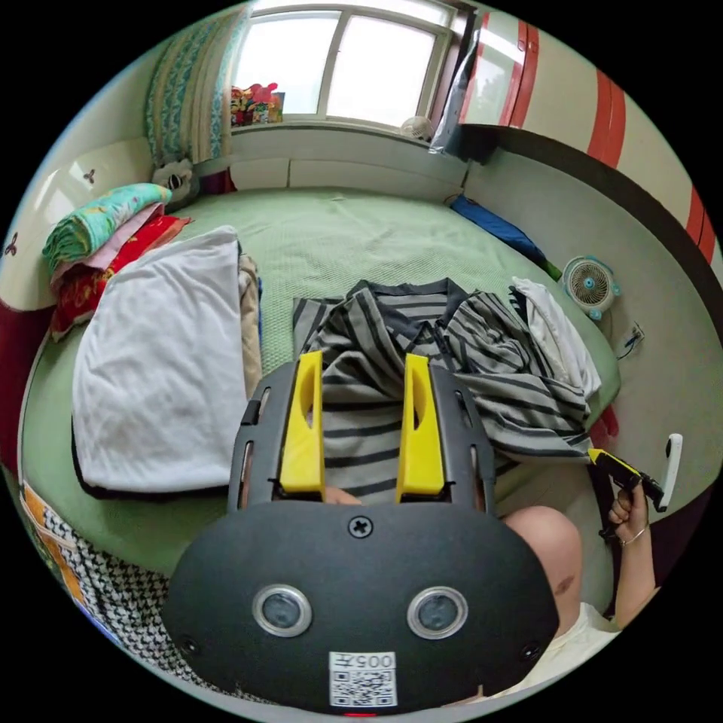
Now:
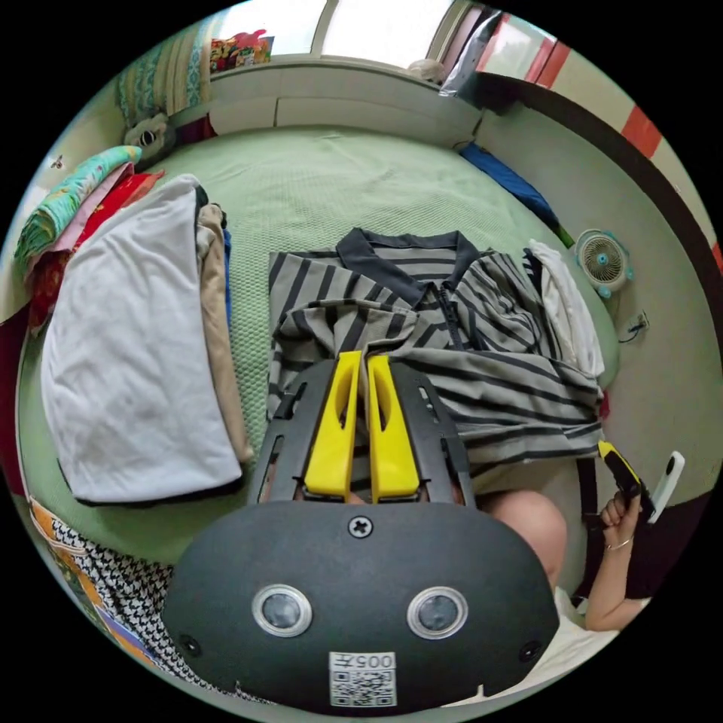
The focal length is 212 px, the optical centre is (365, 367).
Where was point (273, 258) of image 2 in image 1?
[295, 303]
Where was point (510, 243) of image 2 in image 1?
[496, 283]
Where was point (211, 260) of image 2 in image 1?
[248, 298]
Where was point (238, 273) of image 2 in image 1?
[266, 312]
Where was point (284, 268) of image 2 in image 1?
[305, 310]
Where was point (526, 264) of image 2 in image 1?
[512, 300]
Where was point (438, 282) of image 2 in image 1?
[432, 321]
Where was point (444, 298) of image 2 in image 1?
[438, 334]
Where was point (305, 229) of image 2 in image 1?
[320, 281]
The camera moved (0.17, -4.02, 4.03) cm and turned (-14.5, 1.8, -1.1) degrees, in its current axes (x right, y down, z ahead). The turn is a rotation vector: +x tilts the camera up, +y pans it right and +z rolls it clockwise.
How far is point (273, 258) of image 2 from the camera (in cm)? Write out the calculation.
In image 1: (295, 303)
Lens distortion: too large to triangulate
Depth by eye ≈ 23.8 cm
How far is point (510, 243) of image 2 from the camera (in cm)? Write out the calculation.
In image 1: (496, 283)
Lens distortion: too large to triangulate
Depth by eye ≈ 39.9 cm
